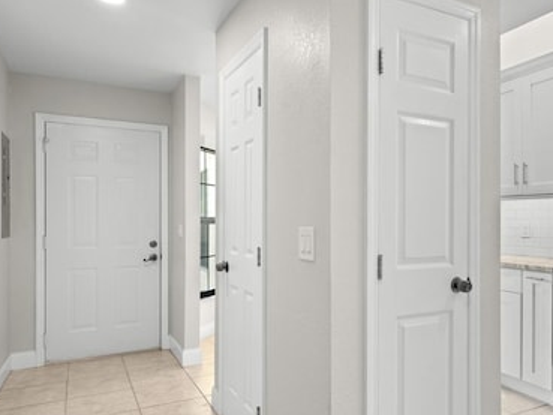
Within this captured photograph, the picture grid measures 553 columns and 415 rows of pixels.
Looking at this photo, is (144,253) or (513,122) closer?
(513,122)

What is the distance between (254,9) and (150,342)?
3326 mm

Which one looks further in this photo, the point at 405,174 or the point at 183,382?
the point at 183,382

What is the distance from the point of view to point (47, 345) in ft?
14.0

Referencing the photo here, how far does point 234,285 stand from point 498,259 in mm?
1465

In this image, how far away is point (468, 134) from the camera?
6.50 ft

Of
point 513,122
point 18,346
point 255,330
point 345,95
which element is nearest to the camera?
point 345,95

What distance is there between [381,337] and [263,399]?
82 centimetres

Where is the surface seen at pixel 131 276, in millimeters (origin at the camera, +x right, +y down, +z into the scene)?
(-1358, 660, 4567)

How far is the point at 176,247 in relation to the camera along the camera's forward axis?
4472 millimetres

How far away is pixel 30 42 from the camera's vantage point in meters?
3.55

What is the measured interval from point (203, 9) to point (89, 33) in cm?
93

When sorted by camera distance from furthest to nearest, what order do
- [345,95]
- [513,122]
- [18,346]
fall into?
[18,346], [513,122], [345,95]

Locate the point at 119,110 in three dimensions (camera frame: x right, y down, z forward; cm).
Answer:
(-145, -91, 457)

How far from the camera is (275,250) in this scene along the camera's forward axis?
2.20 metres

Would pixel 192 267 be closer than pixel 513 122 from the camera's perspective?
No

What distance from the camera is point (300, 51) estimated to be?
1.96 m

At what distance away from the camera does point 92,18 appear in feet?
10.2

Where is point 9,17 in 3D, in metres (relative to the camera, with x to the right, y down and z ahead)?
(-1.65, -1.19, 3.15)

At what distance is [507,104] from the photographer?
11.5 feet

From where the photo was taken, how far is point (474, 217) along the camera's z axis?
6.47 ft

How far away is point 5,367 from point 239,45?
315cm

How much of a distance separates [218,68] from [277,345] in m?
1.90
